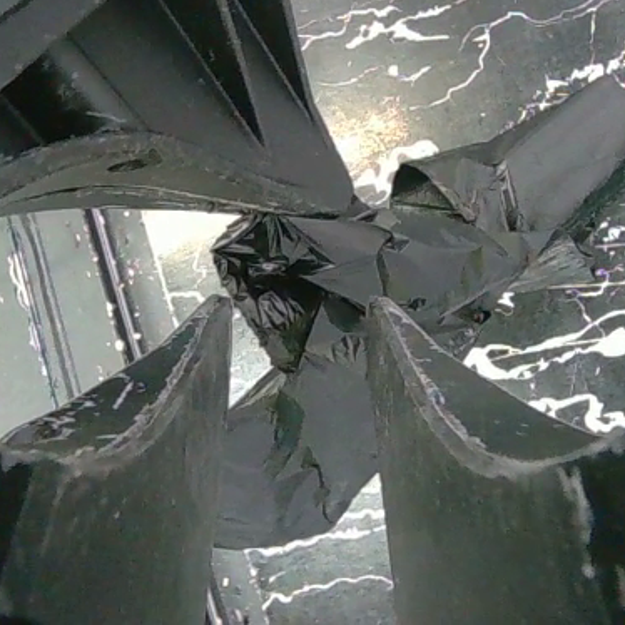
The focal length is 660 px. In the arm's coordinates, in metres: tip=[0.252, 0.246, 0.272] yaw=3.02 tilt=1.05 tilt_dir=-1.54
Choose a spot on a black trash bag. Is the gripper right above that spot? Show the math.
Black trash bag: at (320, 269)
Where the gripper would land: (329, 319)
Gap right in the image ~ 0.001 m
Gap up in the image ~ 0.012 m
Image right, in the arm's axes = (cos(yaw), sin(yaw)) = (cos(3.02), sin(3.02)) = (-0.993, 0.121)
Image up, in the arm's axes = (-sin(yaw), cos(yaw)) = (-0.121, -0.993)
Move = gap right * image right + gap up * image up = 0.001 * (-0.993, 0.121) + 0.012 * (-0.121, -0.993) = (-0.002, -0.012) m
Target = tip + move = (0.252, 0.246) + (-0.002, -0.012) = (0.250, 0.234) m
Length of the move = sqrt((-0.002)**2 + (-0.012)**2) = 0.012 m
Lined up (within 0.02 m)? 0.012 < 0.02, so yes
